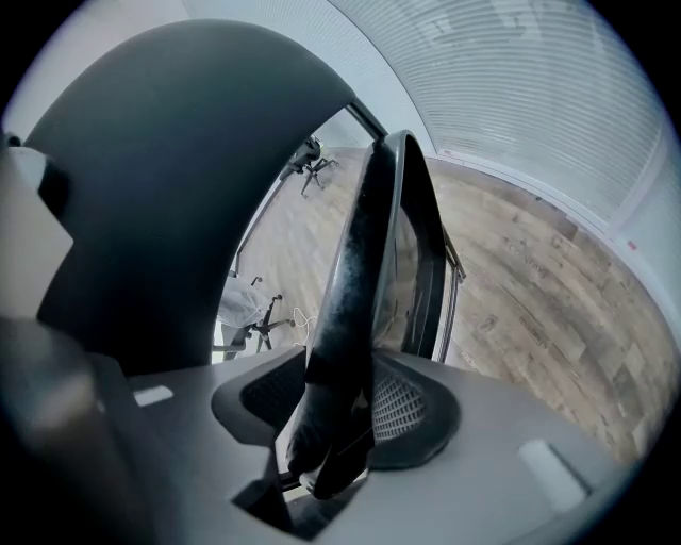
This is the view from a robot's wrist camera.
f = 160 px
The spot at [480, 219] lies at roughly 64.2 centimeters from the camera.
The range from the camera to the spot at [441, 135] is 74.3 centimeters.
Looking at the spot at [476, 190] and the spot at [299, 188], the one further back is the spot at [299, 188].
